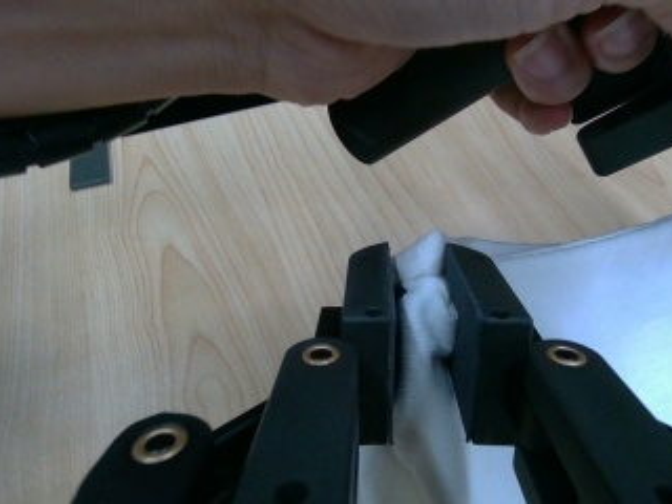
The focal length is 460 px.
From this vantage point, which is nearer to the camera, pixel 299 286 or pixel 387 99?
pixel 387 99

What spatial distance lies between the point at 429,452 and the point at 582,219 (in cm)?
19.7

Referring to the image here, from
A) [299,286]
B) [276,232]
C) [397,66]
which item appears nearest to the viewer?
[397,66]

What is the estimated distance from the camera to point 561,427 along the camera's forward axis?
0.070 metres

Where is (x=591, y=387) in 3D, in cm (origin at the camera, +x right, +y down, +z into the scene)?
(4.4, 2.3, 7.4)

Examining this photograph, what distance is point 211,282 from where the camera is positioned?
0.226 metres

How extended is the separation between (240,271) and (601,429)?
18.7cm

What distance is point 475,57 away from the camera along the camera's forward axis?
3.29 inches

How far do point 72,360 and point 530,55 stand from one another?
0.688ft

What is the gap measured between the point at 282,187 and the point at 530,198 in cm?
14.4

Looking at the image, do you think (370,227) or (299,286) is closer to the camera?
(299,286)

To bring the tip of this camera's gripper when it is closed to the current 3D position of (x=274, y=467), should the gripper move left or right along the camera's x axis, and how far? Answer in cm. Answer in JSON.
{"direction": "left", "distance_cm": 2.6}

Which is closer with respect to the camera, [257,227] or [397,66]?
[397,66]

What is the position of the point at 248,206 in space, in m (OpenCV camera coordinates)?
(-0.047, -0.025, 0.256)

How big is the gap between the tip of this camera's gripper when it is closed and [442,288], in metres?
0.009

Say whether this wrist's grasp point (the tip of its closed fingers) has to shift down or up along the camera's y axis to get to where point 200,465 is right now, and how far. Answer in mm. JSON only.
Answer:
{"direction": "down", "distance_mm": 23}

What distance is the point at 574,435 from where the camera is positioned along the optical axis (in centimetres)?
6.6

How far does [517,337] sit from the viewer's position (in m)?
0.089

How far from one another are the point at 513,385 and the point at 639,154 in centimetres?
5.6

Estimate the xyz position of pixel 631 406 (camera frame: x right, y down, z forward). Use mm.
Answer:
(48, 25, 69)

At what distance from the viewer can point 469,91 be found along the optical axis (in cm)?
9.1

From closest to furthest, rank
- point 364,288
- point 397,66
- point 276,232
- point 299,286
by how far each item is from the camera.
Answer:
point 397,66 → point 364,288 → point 299,286 → point 276,232

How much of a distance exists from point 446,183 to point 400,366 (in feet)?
0.583

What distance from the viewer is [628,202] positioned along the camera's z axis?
0.835 feet

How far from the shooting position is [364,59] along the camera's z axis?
2.79 inches

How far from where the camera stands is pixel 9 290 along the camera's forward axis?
22.6 centimetres

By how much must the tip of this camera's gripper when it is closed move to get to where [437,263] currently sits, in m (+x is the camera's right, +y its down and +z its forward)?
(0.010, -0.005, 0.011)
